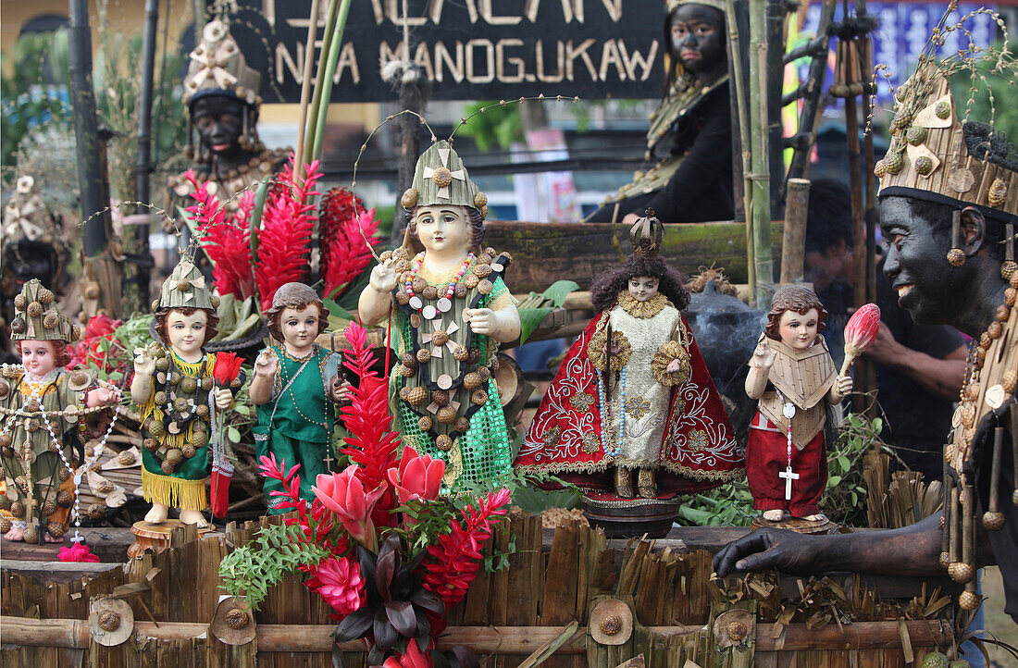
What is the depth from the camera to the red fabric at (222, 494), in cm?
302.5
